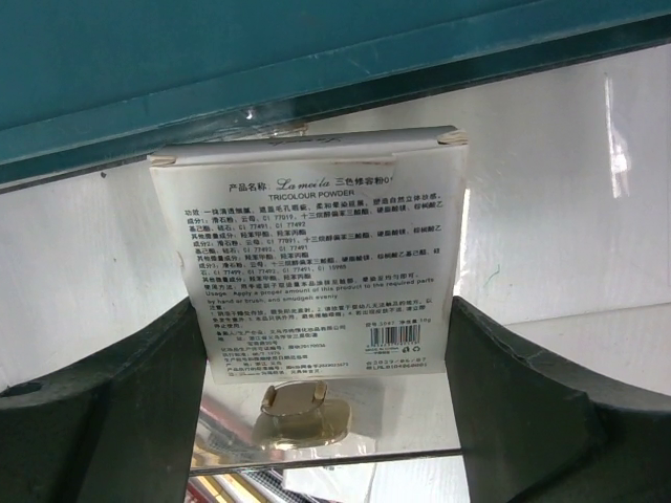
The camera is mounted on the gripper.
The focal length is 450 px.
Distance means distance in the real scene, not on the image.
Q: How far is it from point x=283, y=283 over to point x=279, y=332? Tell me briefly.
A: 1.8 cm
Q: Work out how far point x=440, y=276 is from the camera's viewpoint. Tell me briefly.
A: That's 12.5 cm.
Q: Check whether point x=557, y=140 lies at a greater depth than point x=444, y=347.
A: yes
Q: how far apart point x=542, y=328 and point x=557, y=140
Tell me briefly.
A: About 11.6 cm, straight-line.
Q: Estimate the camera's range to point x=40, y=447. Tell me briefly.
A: 5.8 cm from the camera.
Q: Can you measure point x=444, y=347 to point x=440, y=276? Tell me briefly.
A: About 2.6 cm.
